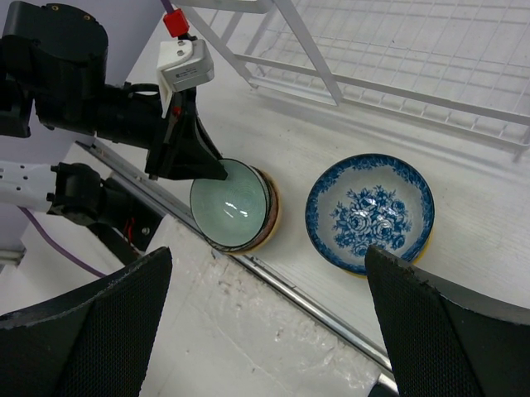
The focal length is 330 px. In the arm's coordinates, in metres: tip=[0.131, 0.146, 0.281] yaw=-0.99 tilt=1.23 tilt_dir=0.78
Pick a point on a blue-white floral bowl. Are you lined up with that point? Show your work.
Blue-white floral bowl: at (370, 198)
Spot straight below the gripper: (383, 279)
Gap right in the image ≈ 0.006 m (measured parallel to the ground, though from here the point appears left of the landing spot)
Gap up in the image ≈ 0.079 m
Image right, in the arm's axes = (cos(yaw), sin(yaw)) = (cos(-0.99), sin(-0.99)) = (0.549, -0.836)
Image up, in the arm's axes = (-sin(yaw), cos(yaw)) = (0.836, 0.549)
Move = gap right × image right + gap up × image up = 0.006 × (0.549, -0.836) + 0.079 × (0.836, 0.549) = (0.069, 0.038) m
Target = tip + move = (0.131, 0.146) + (0.069, 0.038) = (0.200, 0.184) m
Distance to move = √(0.069² + 0.038²) = 0.079 m
Lined up (within 0.02 m)? 0.079 ≥ 0.02, so no
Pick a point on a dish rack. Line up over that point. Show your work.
Dish rack: at (444, 64)
Spot straight below the gripper: (383, 279)
Gap right in the image ≈ 0.101 m
Gap up in the image ≈ 0.263 m
Image right, in the arm's axes = (cos(yaw), sin(yaw)) = (cos(-0.99), sin(-0.99)) = (0.549, -0.836)
Image up, in the arm's axes = (-sin(yaw), cos(yaw)) = (0.836, 0.549)
Move = gap right × image right + gap up × image up = 0.101 × (0.549, -0.836) + 0.263 × (0.836, 0.549) = (0.275, 0.060) m
Target = tip + move = (0.131, 0.146) + (0.275, 0.060) = (0.406, 0.206) m
Distance to move = √(0.275² + 0.060²) = 0.281 m
Already lined up (within 0.02 m)? 0.281 ≥ 0.02, so no
